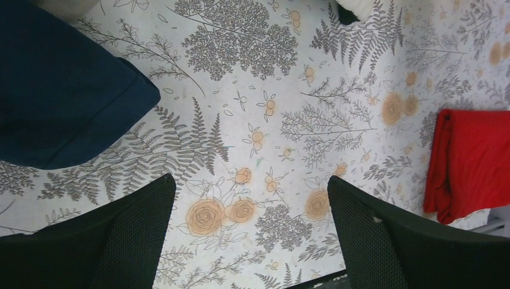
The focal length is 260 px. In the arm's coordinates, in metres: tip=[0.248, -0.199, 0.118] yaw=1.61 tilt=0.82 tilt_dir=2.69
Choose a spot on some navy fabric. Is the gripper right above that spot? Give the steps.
Navy fabric: pixel (77, 94)
Going straight down, the gripper lands at: (200, 148)
Offset right in the image ≈ -0.092 m
Offset up in the image ≈ 0.049 m
Image right, in the arm's axes = (cos(yaw), sin(yaw)) = (cos(1.61), sin(1.61)) = (-0.039, 0.999)
Image up, in the arm's axes = (-sin(yaw), cos(yaw)) = (-0.999, -0.039)
Move = offset right × image right + offset up × image up = -0.092 × (-0.039, 0.999) + 0.049 × (-0.999, -0.039) = (-0.045, -0.094) m
New position = tip + move = (0.248, -0.199) + (-0.045, -0.094) = (0.203, -0.293) m
Length of the move = √((-0.045)² + (-0.094)²) = 0.104 m
Lined up (within 0.02 m)? 0.104 ≥ 0.02, so no
